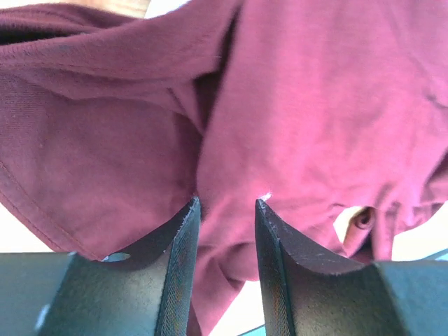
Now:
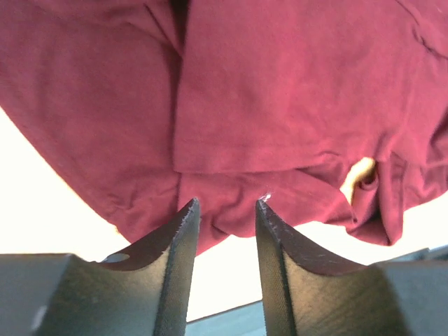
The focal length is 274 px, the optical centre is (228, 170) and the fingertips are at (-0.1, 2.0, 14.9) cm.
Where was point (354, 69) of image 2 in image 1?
[368, 129]
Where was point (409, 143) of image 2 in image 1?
[407, 191]
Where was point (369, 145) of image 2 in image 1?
[371, 195]
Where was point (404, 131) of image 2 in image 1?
[406, 182]
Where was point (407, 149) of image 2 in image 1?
[405, 196]
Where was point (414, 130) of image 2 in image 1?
[413, 179]
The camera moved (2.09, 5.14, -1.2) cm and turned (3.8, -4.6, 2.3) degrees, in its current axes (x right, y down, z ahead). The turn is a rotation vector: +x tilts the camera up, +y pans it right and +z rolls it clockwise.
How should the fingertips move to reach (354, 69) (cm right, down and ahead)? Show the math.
Same point in image 1: (368, 129)
Lens distortion: small
Without the rotation = (368, 129) rotated by (-3.8, 4.6, -2.3) degrees = (394, 140)
Parallax in y = 140 - 69 = 71 px
Pixels from centre = 140 - 170 = -30 px
Depth = (focal length * move down - pixels from centre * move ahead) / parallax = (274 * 5.14 - (-30) * (-1.2)) / 71 = (1408.36 - 36) / 71 = 1372.36 / 71 = 19.3 cm
Right of the camera ≈ 9.0 cm
Down from the camera ≈ -7.2 cm
Offset = (right, down, depth) - fingertips = (9.0, -7.2, 19.3) - (-0.1, 2.0, 14.9) = (9.1, -9.2, 4.4) cm
If I closed now, would that point be between the fingertips? no
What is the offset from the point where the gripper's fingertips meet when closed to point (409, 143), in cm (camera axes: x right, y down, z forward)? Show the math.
Same point in image 1: (407, 191)
Lens distortion: small
Without the rotation = (407, 191) rotated by (-3.8, 4.6, -2.3) degrees = (443, 203)
Parallax in y = 203 - 143 = 60 px
Pixels from centre = 203 - 170 = 33 px
Depth = (focal length * move down - pixels from centre * move ahead) / parallax = (274 * 5.14 - 33 * (-1.2)) / 60 = (1408.36 - (-39.6)) / 60 = 1447.96 / 60 = 24.1 cm
Right of the camera ≈ 16.1 cm
Down from the camera ≈ -2.3 cm
Offset = (right, down, depth) - fingertips = (16.1, -2.3, 24.1) - (-0.1, 2.0, 14.9) = (16.2, -4.3, 9.2) cm
If I closed now, would that point be between the fingertips? no
